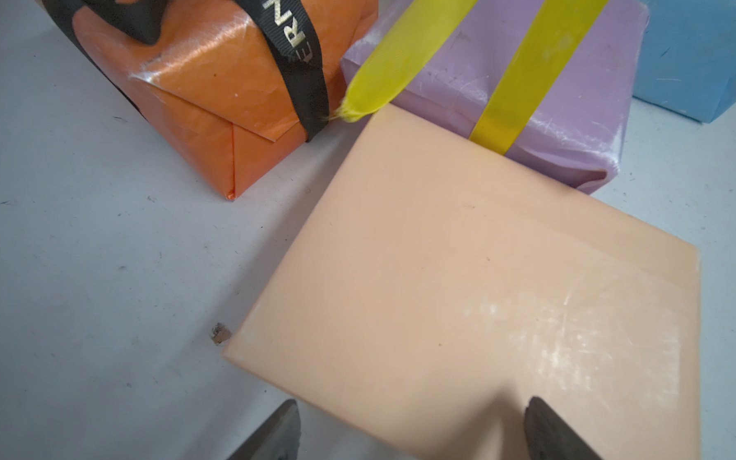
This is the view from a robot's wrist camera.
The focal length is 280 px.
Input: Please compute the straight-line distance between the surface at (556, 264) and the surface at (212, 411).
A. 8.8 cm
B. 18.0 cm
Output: B
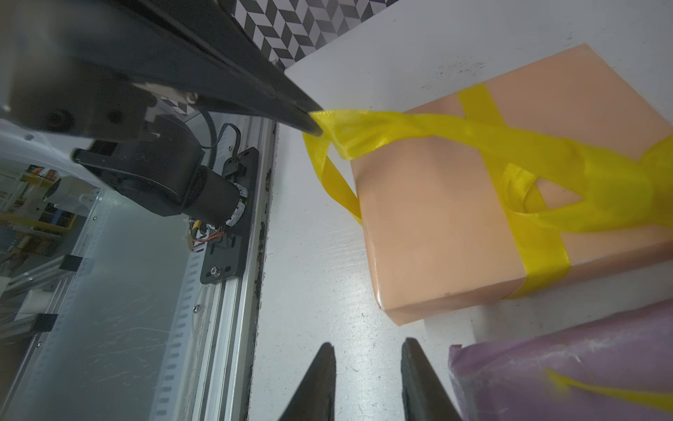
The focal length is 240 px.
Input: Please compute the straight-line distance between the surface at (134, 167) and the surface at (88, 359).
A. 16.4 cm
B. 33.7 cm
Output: B
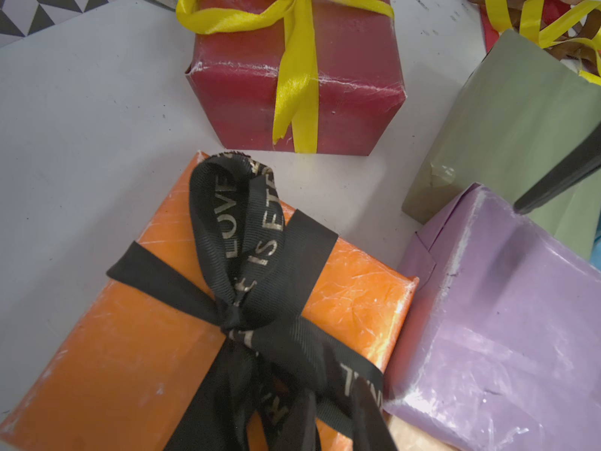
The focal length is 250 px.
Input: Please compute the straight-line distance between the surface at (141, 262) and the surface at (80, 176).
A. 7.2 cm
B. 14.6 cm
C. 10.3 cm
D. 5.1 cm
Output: B
